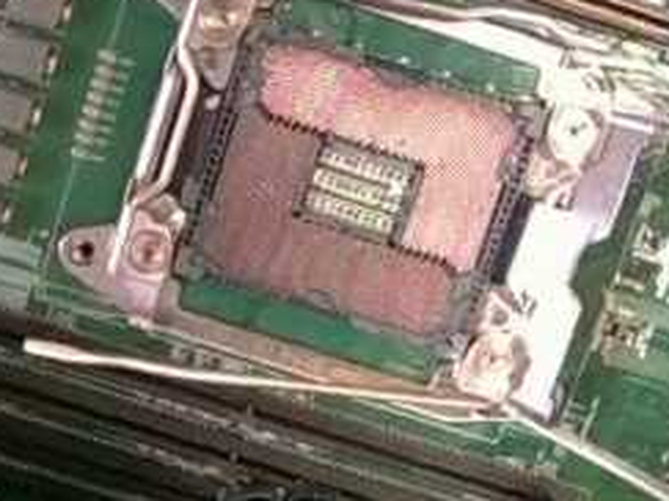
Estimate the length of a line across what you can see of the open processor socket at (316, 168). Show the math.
Actual size ≈ 8.5 cm
Edge pixels: (151, 119), (583, 249)
Apparent size = sqrt((583 - 151)^2 + (249 - 119)^2) = 451 px
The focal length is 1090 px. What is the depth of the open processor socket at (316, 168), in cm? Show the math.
Distance = focal length * actual size / apparent size = 1090 * 8.5 / 451 = 20.5 cm
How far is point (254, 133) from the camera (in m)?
0.21
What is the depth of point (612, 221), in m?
0.20
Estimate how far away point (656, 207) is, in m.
0.21
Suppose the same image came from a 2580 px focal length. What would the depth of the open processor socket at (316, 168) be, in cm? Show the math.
Distance = focal length * actual size / apparent size = 2580 * 8.5 / 451 = 48.6 cm
